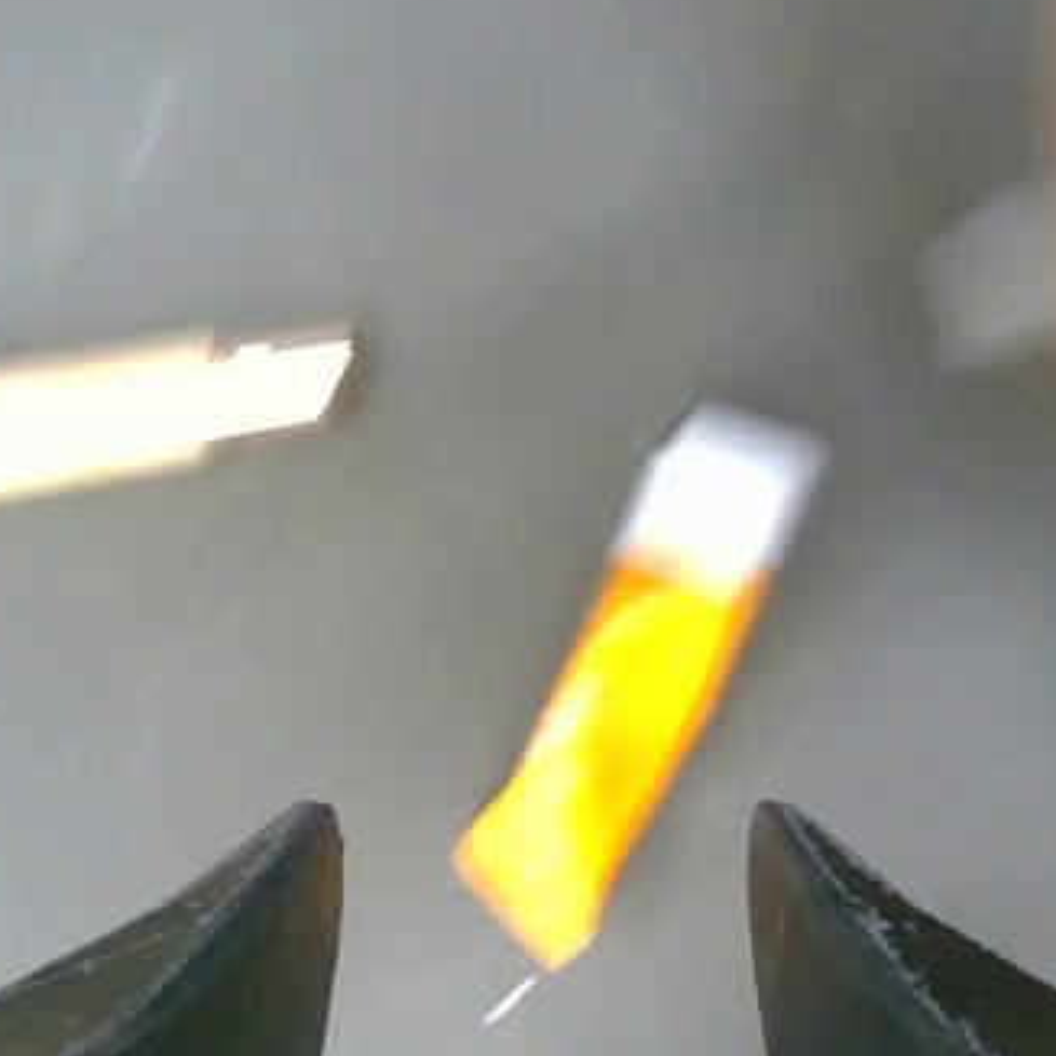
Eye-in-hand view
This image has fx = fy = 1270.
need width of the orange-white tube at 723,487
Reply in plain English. I'd estimate 3.1 cm.
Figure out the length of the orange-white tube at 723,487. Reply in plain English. Around 12.3 cm, longest side.
